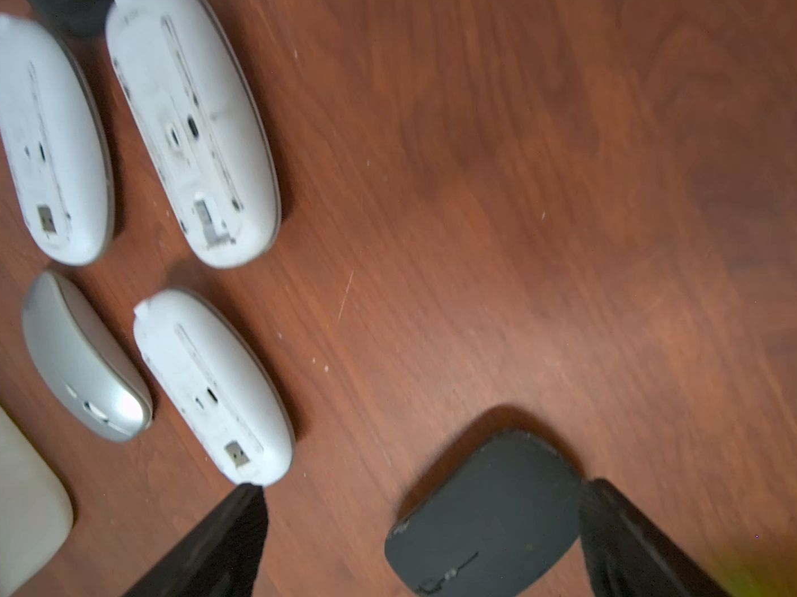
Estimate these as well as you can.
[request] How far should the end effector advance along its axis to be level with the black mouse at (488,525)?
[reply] Ignoring sideways offset, the black mouse at (488,525) is ahead of the fingertips along the gripper's pointing direction by 0.055 meters.
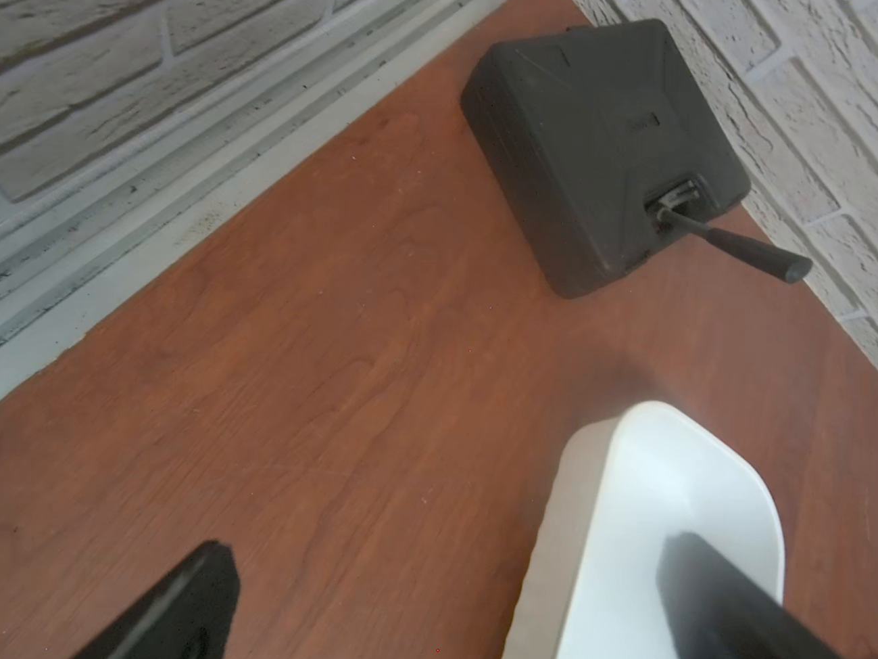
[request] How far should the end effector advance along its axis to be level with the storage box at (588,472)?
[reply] Ignoring sideways offset, the storage box at (588,472) is ahead of the fingertips along the gripper's pointing direction by 0.143 meters.
